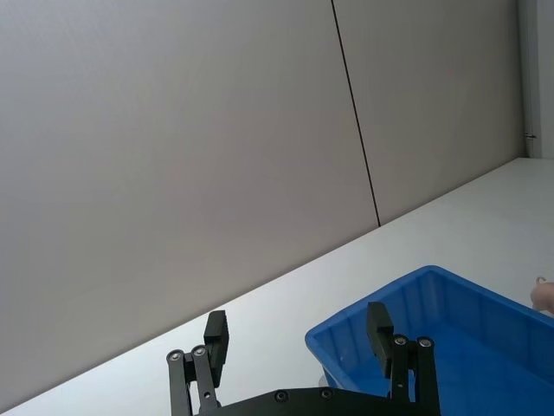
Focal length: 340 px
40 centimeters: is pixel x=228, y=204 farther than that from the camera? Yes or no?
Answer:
yes
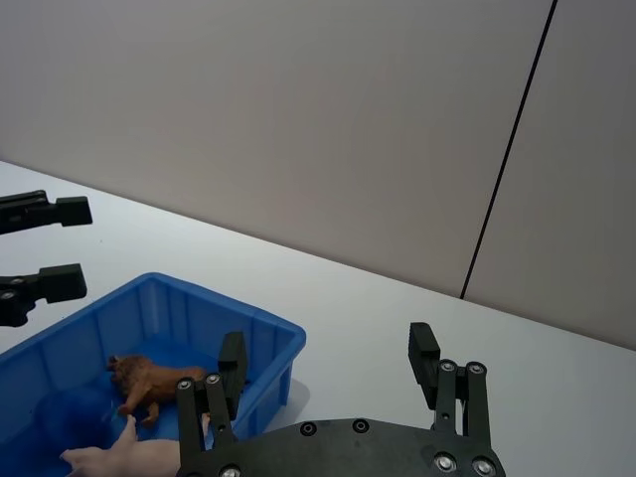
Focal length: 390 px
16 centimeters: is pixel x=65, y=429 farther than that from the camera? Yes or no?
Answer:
yes
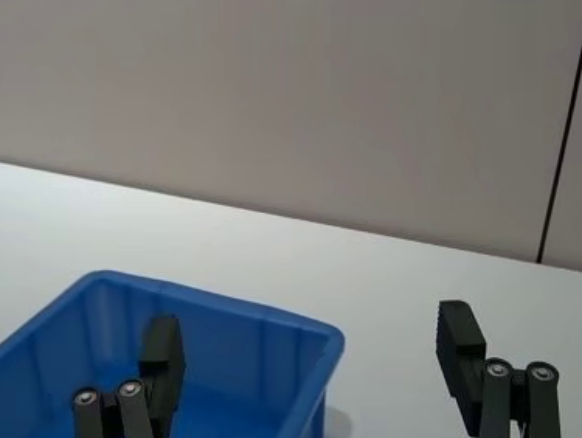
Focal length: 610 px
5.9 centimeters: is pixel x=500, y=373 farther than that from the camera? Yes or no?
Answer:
yes
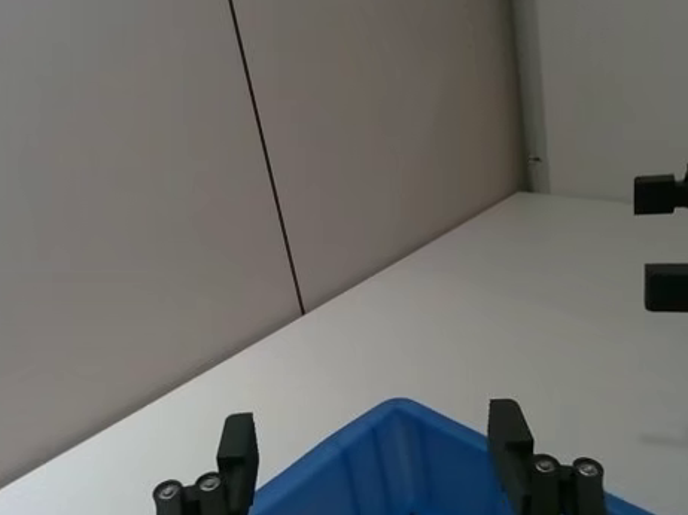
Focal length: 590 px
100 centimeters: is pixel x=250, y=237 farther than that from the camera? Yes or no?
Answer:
no
